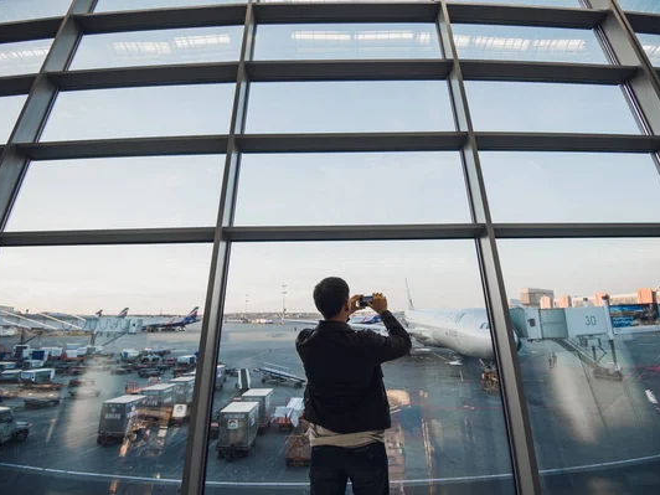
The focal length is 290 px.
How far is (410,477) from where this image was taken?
1463 mm

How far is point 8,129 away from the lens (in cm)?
231

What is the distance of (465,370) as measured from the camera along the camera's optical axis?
1591 mm

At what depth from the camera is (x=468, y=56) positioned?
2.38m

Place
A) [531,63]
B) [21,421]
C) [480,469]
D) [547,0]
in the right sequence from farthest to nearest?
[547,0], [531,63], [21,421], [480,469]

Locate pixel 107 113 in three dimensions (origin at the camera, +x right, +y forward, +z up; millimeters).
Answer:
(-1741, 2325, 1052)

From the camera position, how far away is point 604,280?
1.75m

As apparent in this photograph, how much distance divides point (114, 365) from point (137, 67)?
2.21m

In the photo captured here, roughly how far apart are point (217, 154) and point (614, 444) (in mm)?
2938

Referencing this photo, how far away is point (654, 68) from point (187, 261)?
3717 mm

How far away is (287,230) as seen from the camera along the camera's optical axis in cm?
172

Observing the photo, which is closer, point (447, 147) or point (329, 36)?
point (447, 147)

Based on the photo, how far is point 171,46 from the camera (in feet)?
8.65

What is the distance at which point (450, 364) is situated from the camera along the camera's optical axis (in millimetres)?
1623

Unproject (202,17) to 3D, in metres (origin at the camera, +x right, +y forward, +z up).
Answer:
(-1.11, 2.57, 2.01)

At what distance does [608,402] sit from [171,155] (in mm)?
3128

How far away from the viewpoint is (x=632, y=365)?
5.25 ft

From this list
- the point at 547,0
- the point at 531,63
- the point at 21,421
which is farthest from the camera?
the point at 547,0

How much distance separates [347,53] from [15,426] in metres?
3.42

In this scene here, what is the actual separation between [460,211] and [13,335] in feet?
9.61

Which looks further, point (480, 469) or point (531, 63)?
point (531, 63)

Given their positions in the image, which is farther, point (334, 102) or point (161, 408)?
point (334, 102)

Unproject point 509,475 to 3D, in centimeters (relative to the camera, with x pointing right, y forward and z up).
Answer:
(91, 142, -115)
